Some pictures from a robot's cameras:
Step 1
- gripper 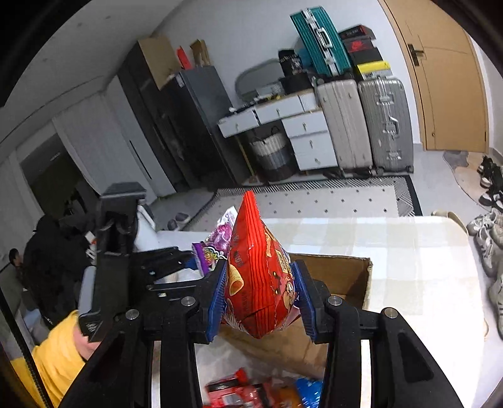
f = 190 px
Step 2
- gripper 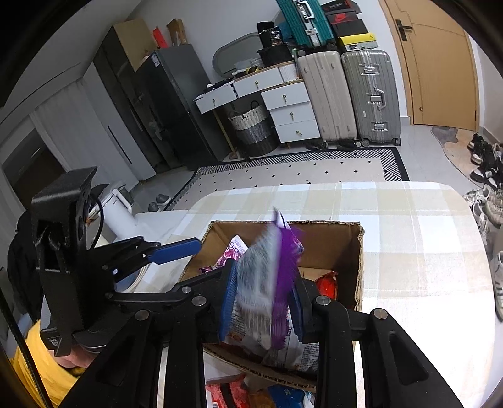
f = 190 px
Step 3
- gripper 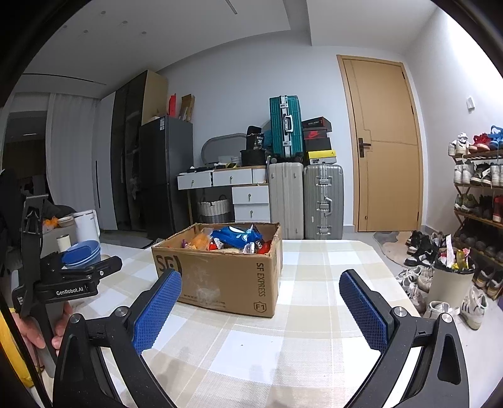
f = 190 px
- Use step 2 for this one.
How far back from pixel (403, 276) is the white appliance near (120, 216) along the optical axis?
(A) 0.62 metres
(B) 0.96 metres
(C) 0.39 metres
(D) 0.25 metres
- A
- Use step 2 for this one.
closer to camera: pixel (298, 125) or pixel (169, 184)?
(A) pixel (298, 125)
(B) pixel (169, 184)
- A
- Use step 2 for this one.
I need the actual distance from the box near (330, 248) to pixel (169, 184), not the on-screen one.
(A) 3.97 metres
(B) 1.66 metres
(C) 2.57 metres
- C
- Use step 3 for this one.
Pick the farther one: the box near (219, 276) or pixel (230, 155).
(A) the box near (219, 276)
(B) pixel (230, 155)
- B
